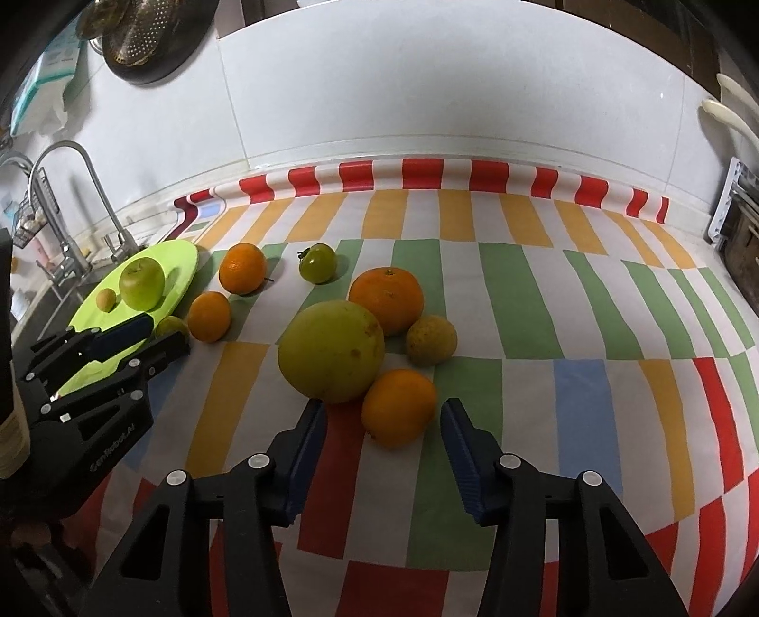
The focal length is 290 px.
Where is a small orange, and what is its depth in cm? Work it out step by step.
Position in the image: (400, 407)
Edge pixels: (375, 441), (421, 374)
Size in the image = sqrt((421 - 375)**2 + (441 - 374)**2) = 81 px
Real size ~ 3.5 cm
Distance from the camera = focal length * real size / size in the image = 290 * 3.5 / 81 = 12.5 cm
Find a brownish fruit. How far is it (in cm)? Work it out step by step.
Position in the image: (430, 340)
Edge pixels: (405, 341), (458, 341)
Size in the image = 458 - 405 = 53 px
Real size ~ 2.7 cm
Distance from the camera = focal length * real size / size in the image = 290 * 2.7 / 53 = 14.8 cm
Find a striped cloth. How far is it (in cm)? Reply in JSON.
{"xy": [545, 303], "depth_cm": 17.7}
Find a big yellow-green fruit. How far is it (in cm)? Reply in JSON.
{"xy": [331, 358], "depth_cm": 11.7}
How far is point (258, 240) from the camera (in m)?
0.269
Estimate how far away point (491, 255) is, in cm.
21.5
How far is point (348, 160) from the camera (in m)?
0.292
